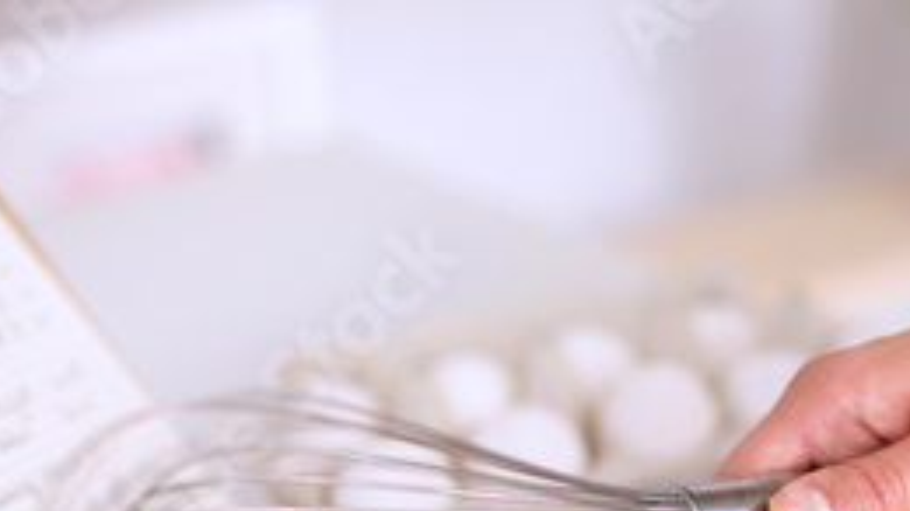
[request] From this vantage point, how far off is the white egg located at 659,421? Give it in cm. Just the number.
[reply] 105.2
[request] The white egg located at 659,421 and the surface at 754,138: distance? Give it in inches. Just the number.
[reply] 32.9
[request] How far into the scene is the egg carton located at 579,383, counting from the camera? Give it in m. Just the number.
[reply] 1.086
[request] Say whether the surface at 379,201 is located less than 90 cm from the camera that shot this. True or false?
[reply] False
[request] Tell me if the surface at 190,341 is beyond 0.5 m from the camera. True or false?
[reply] True
